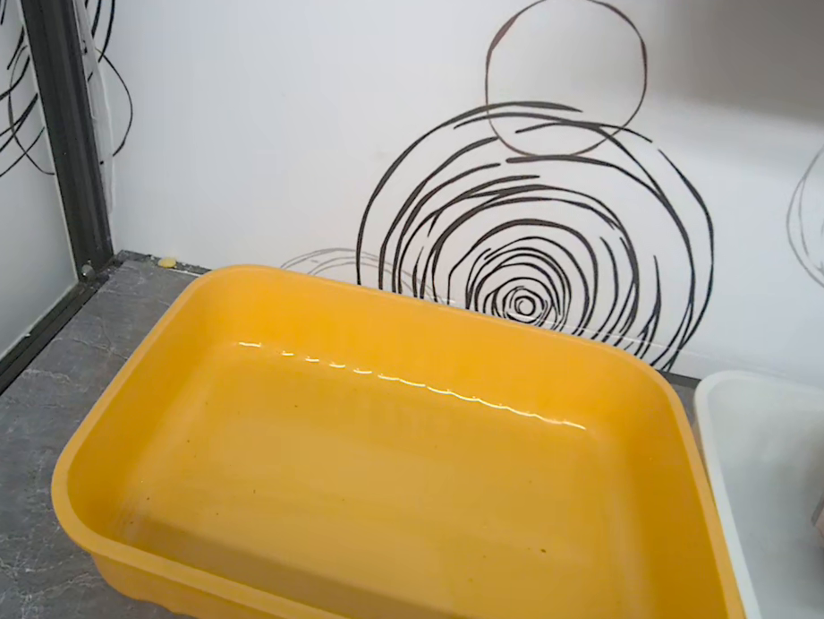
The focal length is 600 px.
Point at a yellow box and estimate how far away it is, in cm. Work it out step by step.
Position in the image: (74, 483)
Endpoints: (103, 394), (736, 588)
Size in pixels = √((736 - 103)² + (588 - 394)²) = 662 px
Real size ≈ 35.2 cm
Distance from the camera = focal length · real size / size in pixels = 600 · 35.2 / 662 = 31.9 cm
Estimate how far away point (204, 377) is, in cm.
45.9
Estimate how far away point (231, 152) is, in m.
0.566
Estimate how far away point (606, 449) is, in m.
0.441
